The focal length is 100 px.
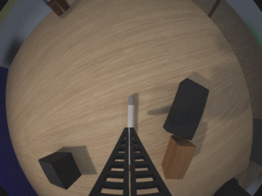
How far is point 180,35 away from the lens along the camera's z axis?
5.14 inches

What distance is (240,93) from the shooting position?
0.11 meters

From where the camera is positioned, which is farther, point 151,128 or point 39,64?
point 39,64

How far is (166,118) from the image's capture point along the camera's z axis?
4.84 inches

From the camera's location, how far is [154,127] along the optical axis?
0.416ft

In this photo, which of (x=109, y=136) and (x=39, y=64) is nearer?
(x=109, y=136)

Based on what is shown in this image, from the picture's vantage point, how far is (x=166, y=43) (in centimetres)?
13.3

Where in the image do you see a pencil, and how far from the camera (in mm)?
[130, 117], 124 mm

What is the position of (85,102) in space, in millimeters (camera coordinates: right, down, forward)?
(-72, 7, 143)

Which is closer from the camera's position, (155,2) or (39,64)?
(155,2)

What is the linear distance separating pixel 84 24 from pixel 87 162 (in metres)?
0.28

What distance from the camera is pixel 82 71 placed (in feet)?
0.48

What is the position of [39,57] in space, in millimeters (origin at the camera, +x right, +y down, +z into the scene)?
(-271, -120, 178)

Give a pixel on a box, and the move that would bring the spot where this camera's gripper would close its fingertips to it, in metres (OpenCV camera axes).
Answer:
(186,109), offset (0.065, -0.021, -0.007)

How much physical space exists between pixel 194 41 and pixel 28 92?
1.426 feet

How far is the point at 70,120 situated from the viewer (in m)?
0.14

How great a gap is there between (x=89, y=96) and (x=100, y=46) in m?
0.09

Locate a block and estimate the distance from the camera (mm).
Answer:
(177, 157), 85 mm

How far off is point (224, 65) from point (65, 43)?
335 mm

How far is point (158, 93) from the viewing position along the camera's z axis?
0.424 ft
